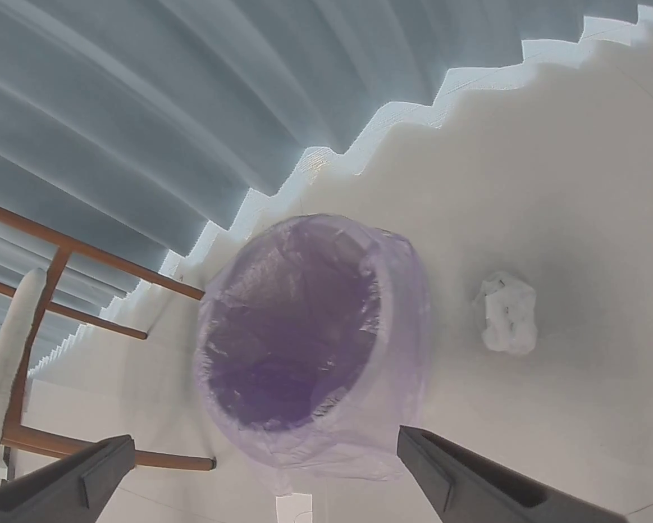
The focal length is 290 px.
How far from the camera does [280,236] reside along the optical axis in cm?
30.8

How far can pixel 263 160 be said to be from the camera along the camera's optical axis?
0.67 meters

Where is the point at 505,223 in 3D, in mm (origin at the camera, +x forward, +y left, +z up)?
(441, -286, 65)

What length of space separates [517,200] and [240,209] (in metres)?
0.67

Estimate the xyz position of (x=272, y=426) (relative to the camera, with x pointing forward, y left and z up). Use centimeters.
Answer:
(21.1, 4.0, -13.4)

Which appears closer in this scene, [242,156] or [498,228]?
[498,228]

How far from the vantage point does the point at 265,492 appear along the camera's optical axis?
411 millimetres

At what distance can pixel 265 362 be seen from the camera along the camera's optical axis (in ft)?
1.05

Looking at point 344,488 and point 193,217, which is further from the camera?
point 193,217

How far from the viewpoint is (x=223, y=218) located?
30.48 inches

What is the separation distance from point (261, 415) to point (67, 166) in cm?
76.2

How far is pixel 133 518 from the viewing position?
0.51m

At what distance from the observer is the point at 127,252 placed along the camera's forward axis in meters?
0.82

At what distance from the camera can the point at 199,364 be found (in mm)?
288

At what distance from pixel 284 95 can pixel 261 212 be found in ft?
1.05

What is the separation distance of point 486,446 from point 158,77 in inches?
30.75

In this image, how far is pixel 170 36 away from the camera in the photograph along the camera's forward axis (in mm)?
427

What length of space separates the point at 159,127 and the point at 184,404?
67.5 cm

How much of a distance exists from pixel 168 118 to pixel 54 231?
13.96 inches

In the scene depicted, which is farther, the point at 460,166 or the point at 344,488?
the point at 460,166

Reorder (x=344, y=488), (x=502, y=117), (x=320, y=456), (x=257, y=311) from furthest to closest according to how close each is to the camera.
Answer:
(x=502, y=117) > (x=344, y=488) > (x=257, y=311) > (x=320, y=456)

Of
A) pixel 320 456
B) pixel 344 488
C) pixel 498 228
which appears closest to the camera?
pixel 320 456

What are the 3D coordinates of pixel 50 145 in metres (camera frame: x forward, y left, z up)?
(0.488, 0.644, 0.311)
